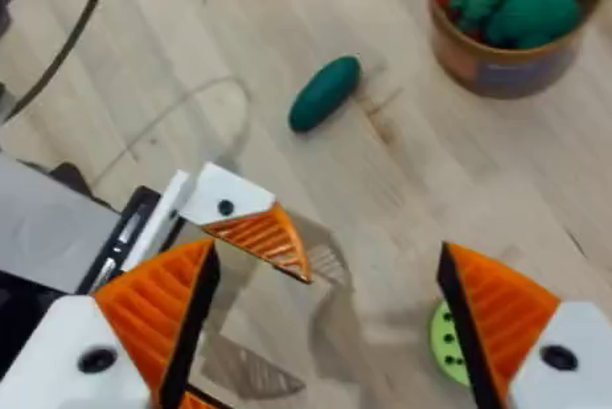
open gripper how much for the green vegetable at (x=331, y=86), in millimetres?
38 mm or so.
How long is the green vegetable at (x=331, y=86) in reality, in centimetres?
9 cm end to end.
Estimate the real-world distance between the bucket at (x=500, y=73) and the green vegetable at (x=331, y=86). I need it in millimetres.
Close to 152 mm.
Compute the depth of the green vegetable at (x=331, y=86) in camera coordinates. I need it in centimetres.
Somewhere near 46 cm.
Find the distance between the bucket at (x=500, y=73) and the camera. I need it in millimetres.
Approximately 412 mm.
